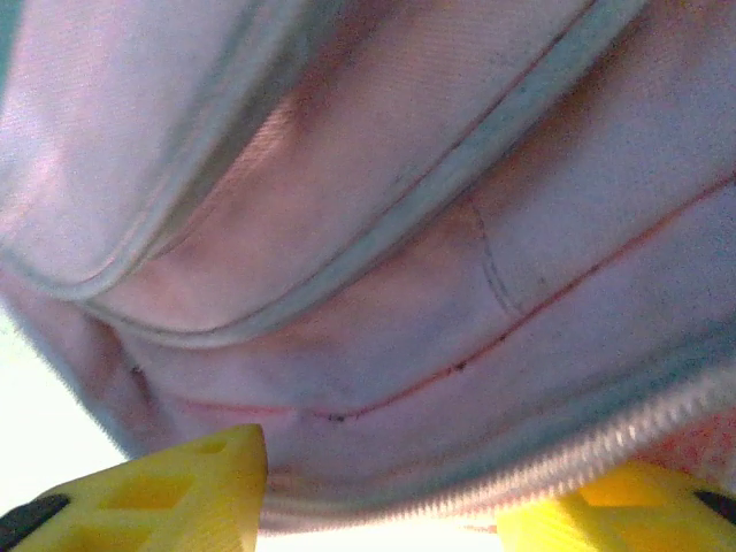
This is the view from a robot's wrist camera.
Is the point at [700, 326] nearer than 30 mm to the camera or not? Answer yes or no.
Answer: no
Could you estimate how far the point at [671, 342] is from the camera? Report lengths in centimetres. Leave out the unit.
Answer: 6.3
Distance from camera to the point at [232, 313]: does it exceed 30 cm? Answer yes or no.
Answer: no
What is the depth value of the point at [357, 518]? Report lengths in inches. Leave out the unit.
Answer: 3.1
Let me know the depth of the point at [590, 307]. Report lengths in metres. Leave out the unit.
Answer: 0.069
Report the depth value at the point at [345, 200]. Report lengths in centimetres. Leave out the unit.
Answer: 9.1
